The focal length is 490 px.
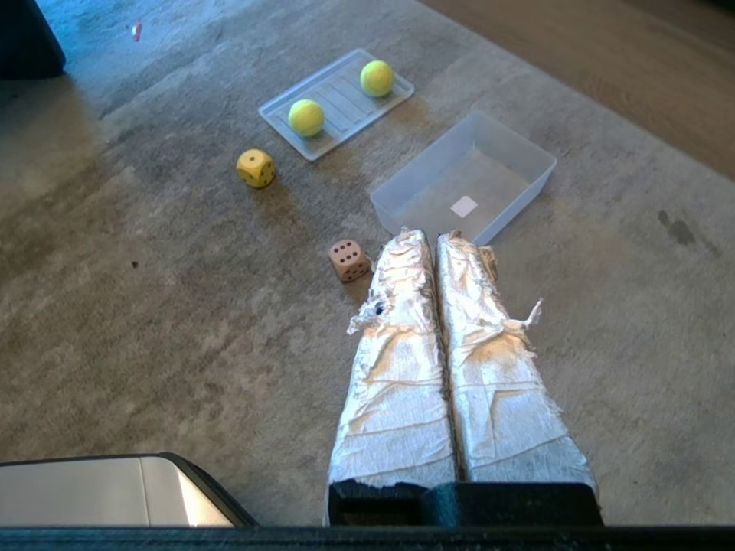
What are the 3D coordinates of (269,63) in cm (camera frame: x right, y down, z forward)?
(-21.1, -45.7, 107.6)

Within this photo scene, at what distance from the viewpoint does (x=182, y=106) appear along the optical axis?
40.79 inches

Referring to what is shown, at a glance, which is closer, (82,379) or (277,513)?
(277,513)

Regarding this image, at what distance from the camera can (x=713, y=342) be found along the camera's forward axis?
2.283 ft

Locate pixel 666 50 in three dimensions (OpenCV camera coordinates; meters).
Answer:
(0.624, -0.470, 0.995)

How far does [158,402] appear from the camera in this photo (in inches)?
29.00

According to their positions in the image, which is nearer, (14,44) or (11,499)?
(11,499)

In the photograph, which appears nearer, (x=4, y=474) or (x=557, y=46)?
(x=4, y=474)

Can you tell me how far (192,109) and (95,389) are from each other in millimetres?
584

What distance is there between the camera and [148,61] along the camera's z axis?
1.12 metres

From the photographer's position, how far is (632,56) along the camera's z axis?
1.00 m

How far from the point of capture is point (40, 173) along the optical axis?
38.67 inches

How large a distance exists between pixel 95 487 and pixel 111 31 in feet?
3.69

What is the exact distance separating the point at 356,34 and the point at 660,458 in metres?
1.00

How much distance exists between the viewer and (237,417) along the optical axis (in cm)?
71.2

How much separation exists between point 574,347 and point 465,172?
0.36 m

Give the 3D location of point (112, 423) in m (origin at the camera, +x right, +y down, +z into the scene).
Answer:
(-0.370, 0.215, 0.729)

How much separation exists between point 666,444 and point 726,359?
164 mm

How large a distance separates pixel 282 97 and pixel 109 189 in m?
0.38

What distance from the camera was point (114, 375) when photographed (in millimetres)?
764

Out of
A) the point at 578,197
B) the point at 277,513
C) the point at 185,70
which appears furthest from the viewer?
the point at 185,70

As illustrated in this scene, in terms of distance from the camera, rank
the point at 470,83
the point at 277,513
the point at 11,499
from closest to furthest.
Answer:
the point at 11,499, the point at 277,513, the point at 470,83

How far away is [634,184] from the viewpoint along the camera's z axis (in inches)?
32.98
